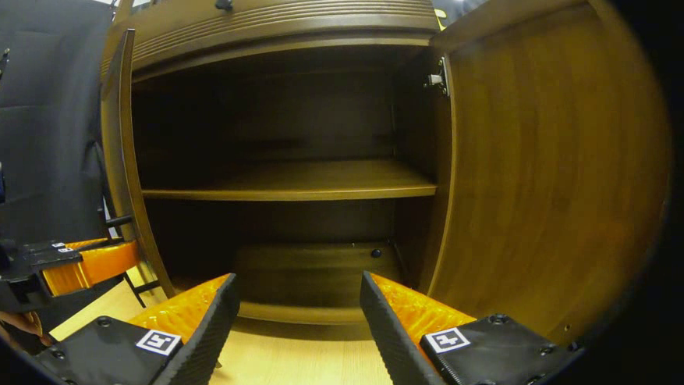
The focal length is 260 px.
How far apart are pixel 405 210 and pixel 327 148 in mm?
272

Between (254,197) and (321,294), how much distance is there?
322mm

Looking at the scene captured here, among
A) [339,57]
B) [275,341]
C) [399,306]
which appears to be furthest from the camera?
[275,341]

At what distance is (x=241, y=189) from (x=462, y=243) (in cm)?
31.5

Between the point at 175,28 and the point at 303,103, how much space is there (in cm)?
41.1

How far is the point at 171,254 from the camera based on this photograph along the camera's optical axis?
1.612ft

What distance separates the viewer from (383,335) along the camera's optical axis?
4.14 inches

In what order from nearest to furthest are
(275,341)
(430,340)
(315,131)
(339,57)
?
1. (430,340)
2. (339,57)
3. (275,341)
4. (315,131)

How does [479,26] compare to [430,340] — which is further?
[479,26]

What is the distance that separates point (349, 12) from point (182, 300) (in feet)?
1.177

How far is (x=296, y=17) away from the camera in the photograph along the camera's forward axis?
0.234m

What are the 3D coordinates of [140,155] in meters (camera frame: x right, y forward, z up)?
(-0.401, 0.377, 0.079)

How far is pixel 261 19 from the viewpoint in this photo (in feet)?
0.761

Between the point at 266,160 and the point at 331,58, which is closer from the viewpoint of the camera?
the point at 331,58

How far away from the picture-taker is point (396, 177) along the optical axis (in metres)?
0.395

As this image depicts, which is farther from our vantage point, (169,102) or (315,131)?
(315,131)

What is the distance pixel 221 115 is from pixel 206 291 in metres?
0.642

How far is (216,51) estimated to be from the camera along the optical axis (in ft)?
0.824

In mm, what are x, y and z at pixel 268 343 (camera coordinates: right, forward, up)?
(-149, 469, -406)

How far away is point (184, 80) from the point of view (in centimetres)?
35.0

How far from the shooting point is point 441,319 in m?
0.096

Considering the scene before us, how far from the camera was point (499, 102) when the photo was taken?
172 millimetres

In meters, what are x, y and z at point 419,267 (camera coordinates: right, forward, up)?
(0.143, 0.420, -0.153)
